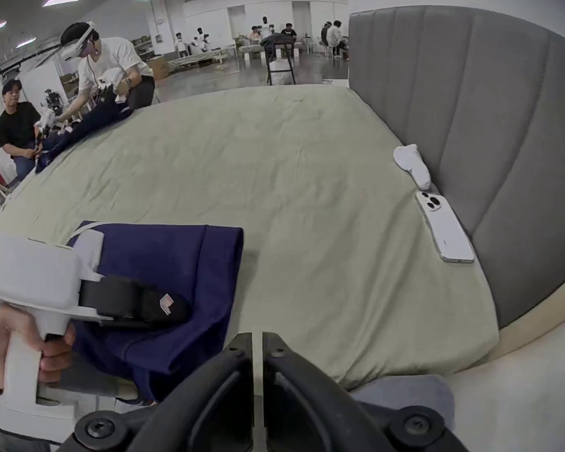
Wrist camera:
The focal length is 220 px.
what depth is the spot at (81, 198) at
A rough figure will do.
approx. 17 inches
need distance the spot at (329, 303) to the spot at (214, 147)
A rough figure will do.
approx. 18 inches
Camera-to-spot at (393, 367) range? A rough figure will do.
approx. 8 inches
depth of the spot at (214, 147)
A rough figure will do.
approx. 21 inches
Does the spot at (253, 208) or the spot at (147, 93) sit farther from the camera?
the spot at (147, 93)
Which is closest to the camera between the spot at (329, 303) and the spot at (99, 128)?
the spot at (329, 303)
